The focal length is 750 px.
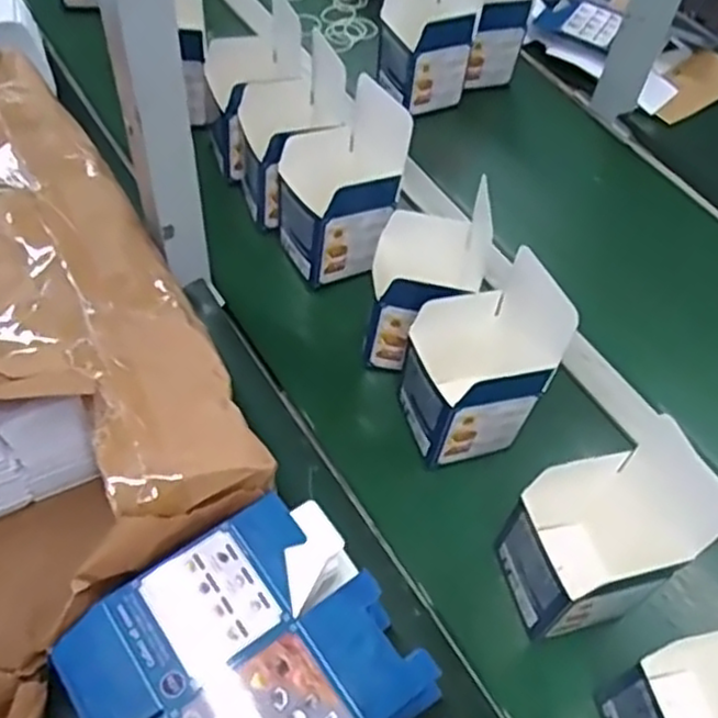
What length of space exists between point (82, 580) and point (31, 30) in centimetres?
60.5

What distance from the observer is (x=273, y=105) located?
749 millimetres

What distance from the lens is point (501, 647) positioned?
59.6cm

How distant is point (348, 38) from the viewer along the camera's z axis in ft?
3.199

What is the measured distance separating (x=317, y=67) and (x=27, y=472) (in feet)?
1.460

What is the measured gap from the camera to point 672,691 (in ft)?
1.812

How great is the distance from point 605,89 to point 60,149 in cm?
61.4

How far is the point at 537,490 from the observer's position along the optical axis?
534 millimetres

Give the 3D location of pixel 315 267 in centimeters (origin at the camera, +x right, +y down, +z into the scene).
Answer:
(-4.2, -8.8, 72.3)

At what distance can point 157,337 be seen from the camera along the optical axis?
58.3 centimetres

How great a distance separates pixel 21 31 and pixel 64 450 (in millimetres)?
483

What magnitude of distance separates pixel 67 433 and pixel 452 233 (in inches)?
14.07

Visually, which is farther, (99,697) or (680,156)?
(680,156)

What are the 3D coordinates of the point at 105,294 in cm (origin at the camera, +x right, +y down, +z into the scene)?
(-20.0, -5.1, 59.5)

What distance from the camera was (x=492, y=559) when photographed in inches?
24.43

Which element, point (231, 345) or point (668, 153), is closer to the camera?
point (231, 345)

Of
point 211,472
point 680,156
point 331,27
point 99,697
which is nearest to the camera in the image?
point 99,697

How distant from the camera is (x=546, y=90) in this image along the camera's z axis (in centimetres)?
93.5

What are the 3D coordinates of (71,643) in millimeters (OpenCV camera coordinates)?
(-174, 173, 456)

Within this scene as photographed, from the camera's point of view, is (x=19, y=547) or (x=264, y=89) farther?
(x=264, y=89)

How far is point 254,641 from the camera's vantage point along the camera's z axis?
463 millimetres

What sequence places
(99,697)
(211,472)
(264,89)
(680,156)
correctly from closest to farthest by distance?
(99,697) → (211,472) → (264,89) → (680,156)

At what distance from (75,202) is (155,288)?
108 mm
